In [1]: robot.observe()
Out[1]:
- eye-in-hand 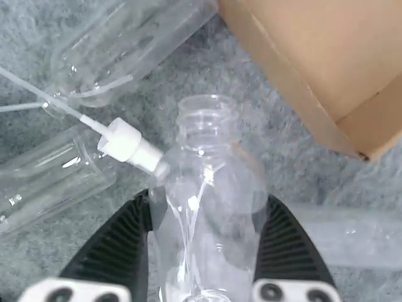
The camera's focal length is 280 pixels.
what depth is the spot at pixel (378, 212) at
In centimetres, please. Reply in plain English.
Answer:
Roughly 21.8cm from the viewpoint.
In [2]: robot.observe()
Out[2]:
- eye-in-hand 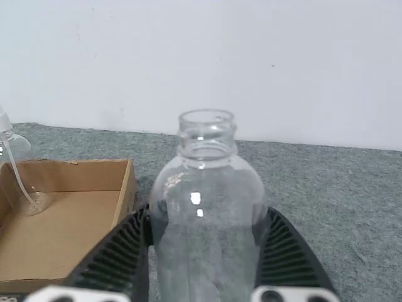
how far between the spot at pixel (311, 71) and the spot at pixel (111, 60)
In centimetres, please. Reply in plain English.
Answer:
Best guess: 30.7cm.
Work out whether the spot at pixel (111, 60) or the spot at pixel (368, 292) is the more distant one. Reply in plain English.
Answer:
The spot at pixel (111, 60) is the more distant one.
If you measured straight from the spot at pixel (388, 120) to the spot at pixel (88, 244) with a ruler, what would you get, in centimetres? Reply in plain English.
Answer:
roughly 47.7cm
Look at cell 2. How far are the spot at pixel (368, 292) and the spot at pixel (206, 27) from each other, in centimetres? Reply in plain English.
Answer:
Close to 37.8cm.
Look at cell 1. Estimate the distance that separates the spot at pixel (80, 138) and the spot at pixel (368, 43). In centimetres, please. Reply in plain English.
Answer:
About 20.6cm.
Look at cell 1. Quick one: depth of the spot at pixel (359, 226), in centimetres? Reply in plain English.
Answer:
It's 21.9cm away.
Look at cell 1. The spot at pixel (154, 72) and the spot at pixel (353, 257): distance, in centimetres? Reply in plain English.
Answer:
Around 20.7cm.
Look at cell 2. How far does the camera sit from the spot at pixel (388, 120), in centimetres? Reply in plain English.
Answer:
46.3cm or so.
